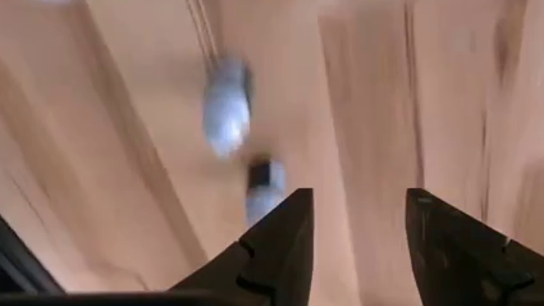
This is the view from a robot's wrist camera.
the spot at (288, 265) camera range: 7.0 centimeters.
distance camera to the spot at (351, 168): 21.8 centimeters.
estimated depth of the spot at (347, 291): 28.4 centimeters.
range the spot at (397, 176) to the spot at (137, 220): 14.5 centimeters.
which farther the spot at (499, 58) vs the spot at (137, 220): The spot at (137, 220).
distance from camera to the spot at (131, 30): 17.4 centimeters.
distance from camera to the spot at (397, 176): 22.1 centimeters.
